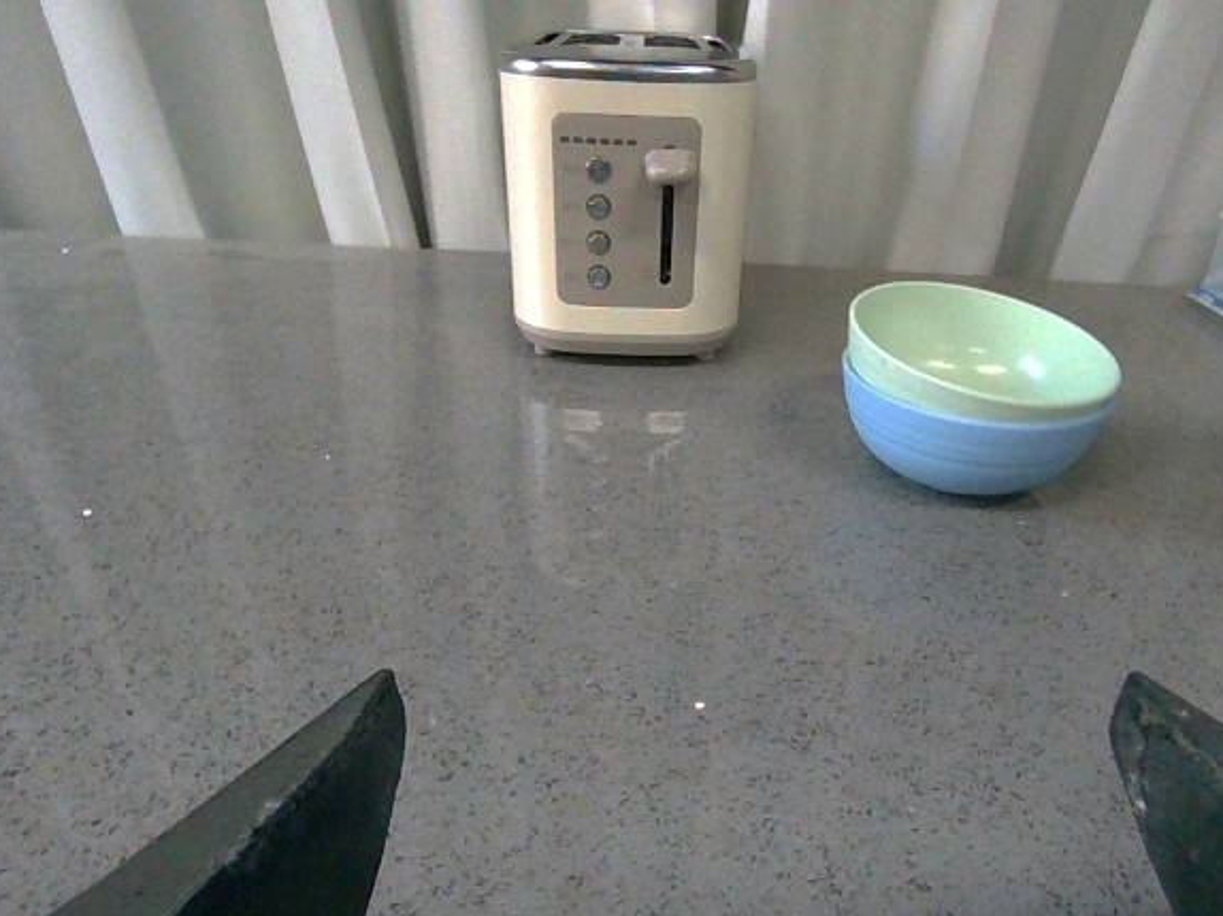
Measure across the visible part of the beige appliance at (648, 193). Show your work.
Actual span ≈ 14.3 cm
Edges: (507, 190), (745, 196)
Span in pixels = sqrt((745 - 507)^2 + (196 - 190)^2) = 238 px
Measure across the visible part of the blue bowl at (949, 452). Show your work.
Actual span ≈ 11.1 cm
Edges: (851, 415), (1079, 457)
Span in pixels = sqrt((1079 - 851)^2 + (457 - 415)^2) = 232 px
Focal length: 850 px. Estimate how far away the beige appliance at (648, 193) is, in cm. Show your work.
Depth = focal length * actual span / span in pixels = 850 * 14.3 / 238 = 51.1 cm
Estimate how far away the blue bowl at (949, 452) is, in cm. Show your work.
Depth = focal length * actual span / span in pixels = 850 * 11.1 / 232 = 40.7 cm
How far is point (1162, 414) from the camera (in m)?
0.54
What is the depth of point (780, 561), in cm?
38.4
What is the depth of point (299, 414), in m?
0.49
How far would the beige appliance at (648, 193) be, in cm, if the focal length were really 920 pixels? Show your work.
Depth = focal length * actual span / span in pixels = 920 * 14.3 / 238 = 55.3 cm
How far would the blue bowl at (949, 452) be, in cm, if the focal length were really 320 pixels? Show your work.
Depth = focal length * actual span / span in pixels = 320 * 11.1 / 232 = 15.3 cm
